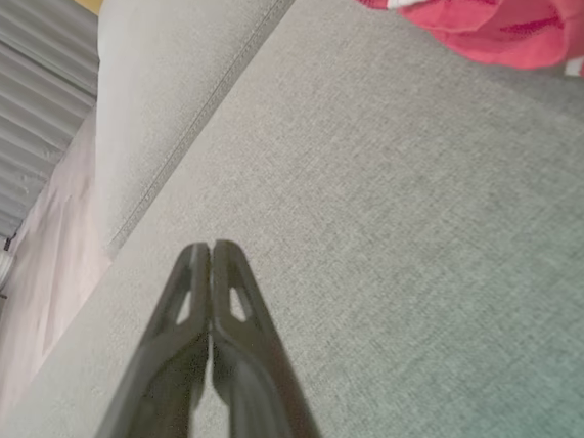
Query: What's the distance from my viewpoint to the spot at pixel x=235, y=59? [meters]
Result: Approx. 0.551 m
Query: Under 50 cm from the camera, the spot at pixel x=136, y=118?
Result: No
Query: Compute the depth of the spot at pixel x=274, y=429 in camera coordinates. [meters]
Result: Approx. 0.063 m
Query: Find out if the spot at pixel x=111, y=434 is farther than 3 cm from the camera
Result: Yes
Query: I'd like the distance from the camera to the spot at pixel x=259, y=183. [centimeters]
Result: Approx. 27.0 cm
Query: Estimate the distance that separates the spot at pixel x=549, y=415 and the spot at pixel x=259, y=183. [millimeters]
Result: Approx. 173 mm
